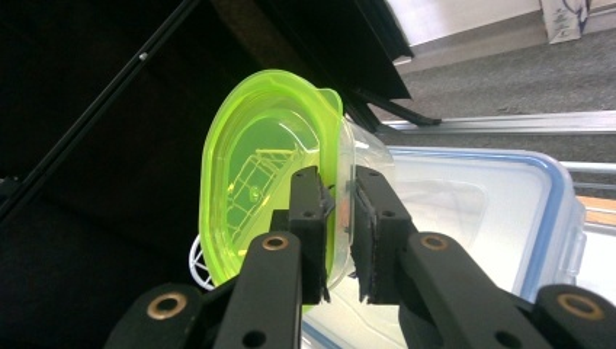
Which is closest to the camera between pixel 173,22 and pixel 377,55? pixel 173,22
Please verify whether the lens is less than 8 feet from pixel 339,29. (yes/no) yes
From the camera's point of view, how much farther is pixel 131,239 than pixel 549,208? (Unit: feet) Number only. 3.3
Taking pixel 546,42 as the reference, how far behind it is pixel 454,67 in depth? (Unit: feet) Number only. 0.8
Pixel 377,55 from pixel 339,29, distance? (Unit: feet) Number only. 0.6
